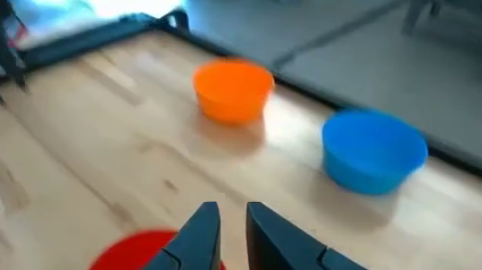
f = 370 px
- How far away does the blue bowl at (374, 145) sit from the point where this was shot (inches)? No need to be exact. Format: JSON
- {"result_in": 19}
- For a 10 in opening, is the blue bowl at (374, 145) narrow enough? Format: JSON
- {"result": true}
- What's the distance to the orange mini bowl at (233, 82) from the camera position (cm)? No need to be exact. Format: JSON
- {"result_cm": 59}
